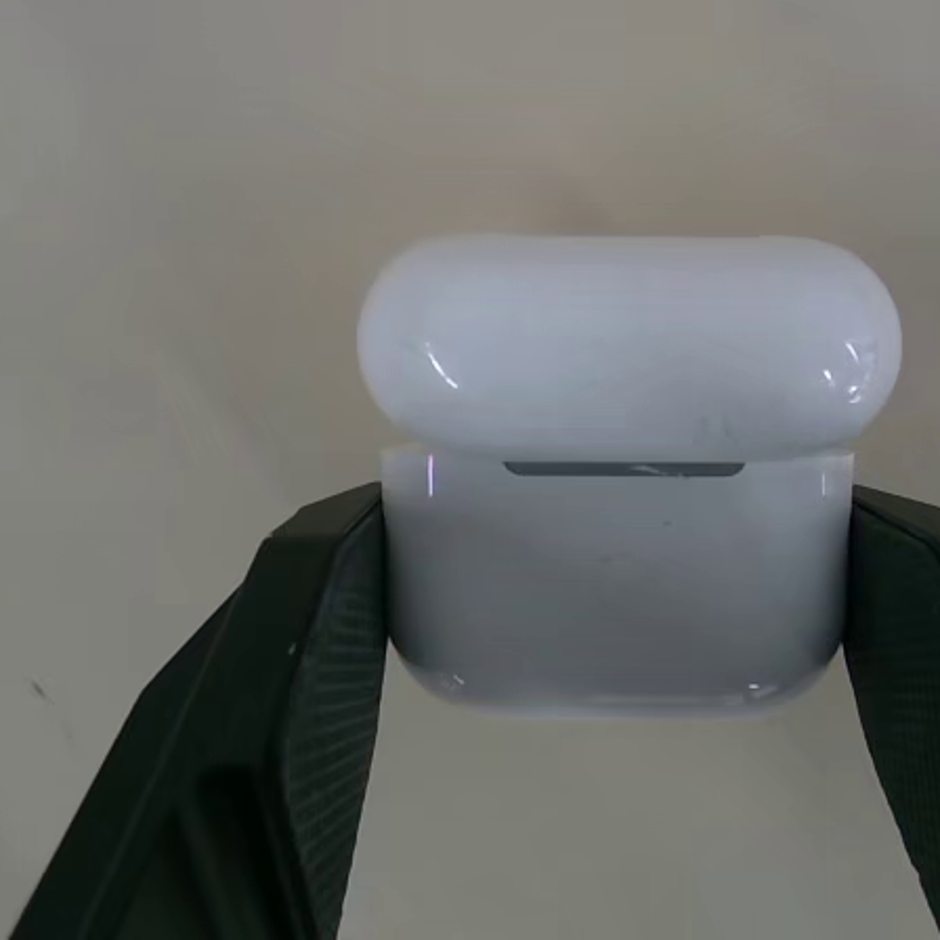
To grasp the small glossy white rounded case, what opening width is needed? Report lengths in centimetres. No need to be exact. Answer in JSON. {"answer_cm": 5}
